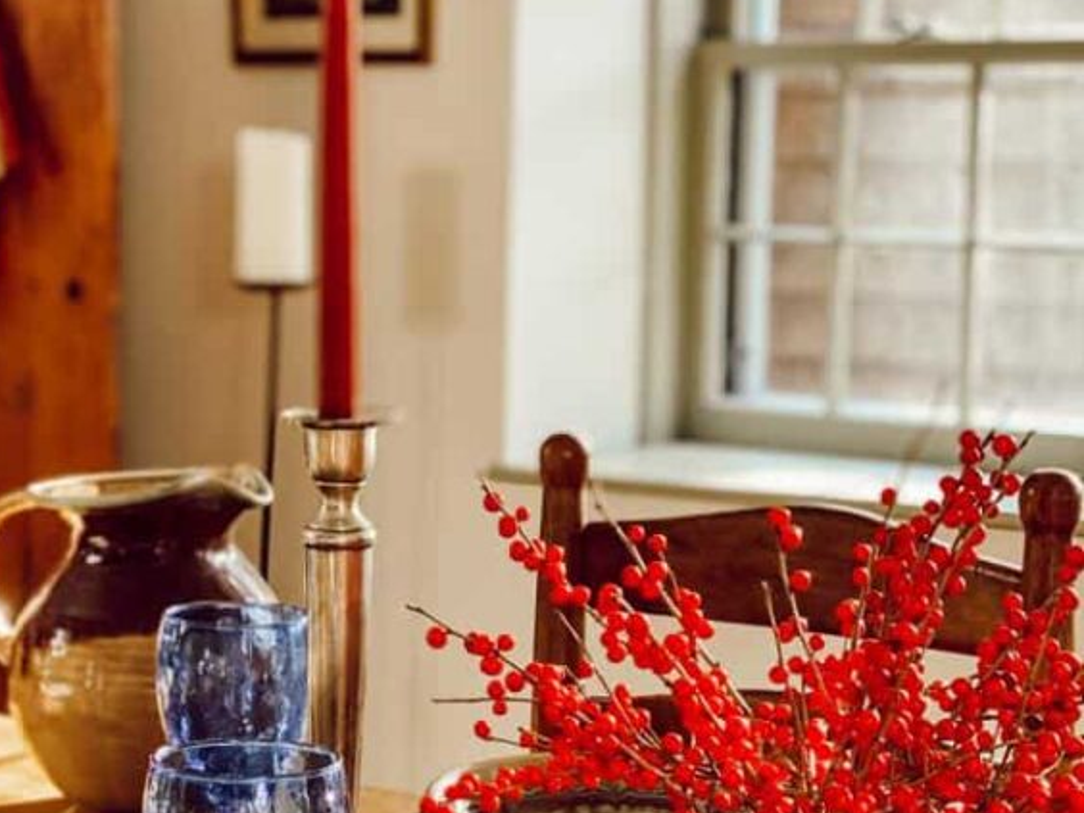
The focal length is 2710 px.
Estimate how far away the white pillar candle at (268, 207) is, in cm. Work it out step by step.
Endpoints: (273, 128), (273, 290)
True size ≈ 19.6 cm
Apparent size = 290 − 128 = 162 px
Depth = focal length × true size / apparent size = 2710 × 19.6 / 162 = 327.9 cm
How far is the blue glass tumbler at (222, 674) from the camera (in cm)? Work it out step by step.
Endpoints: (155, 674), (308, 674)
True size ≈ 8.4 cm
Apparent size = 308 − 155 = 153 px
Depth = focal length × true size / apparent size = 2710 × 8.4 / 153 = 148.8 cm
